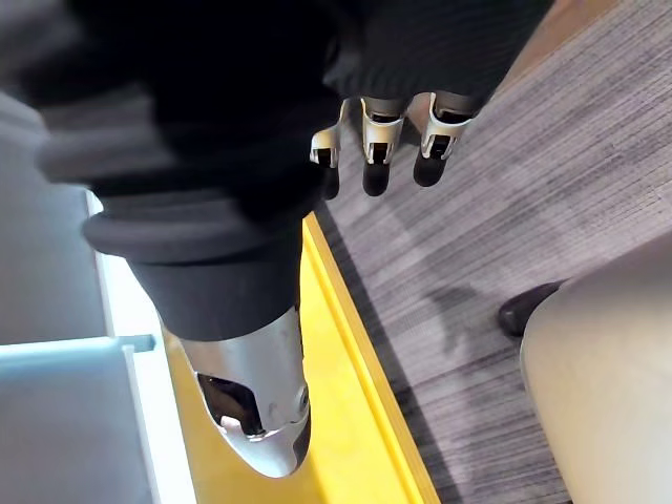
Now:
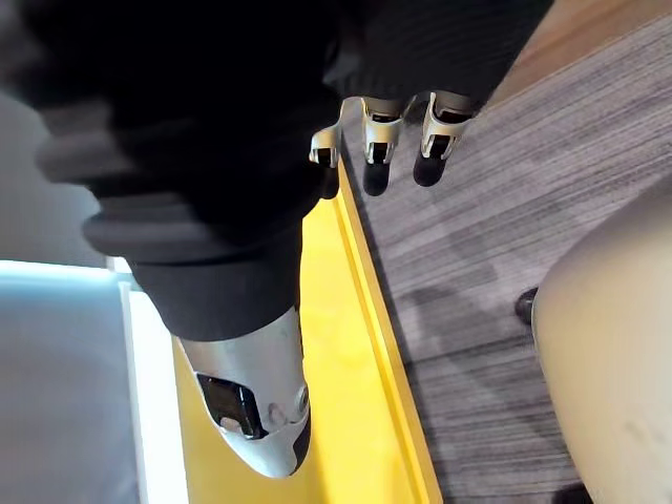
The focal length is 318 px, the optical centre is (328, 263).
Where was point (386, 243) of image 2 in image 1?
[368, 273]
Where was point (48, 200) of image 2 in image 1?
[45, 277]
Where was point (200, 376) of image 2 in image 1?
on the gripper
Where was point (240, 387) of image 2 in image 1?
on the gripper
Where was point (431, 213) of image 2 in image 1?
[404, 239]
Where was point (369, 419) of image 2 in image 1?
[367, 457]
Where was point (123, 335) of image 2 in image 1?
[130, 398]
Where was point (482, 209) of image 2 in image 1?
[450, 229]
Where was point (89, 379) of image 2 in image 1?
[101, 448]
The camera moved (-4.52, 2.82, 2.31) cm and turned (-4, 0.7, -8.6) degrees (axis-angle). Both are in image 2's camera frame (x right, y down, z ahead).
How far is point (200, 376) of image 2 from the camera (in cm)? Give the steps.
In image 1: it moves with the camera, so can't triangulate
Depth ≈ 6.5 cm
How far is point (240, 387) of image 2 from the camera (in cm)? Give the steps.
In image 1: it moves with the camera, so can't triangulate
Depth ≈ 6.3 cm
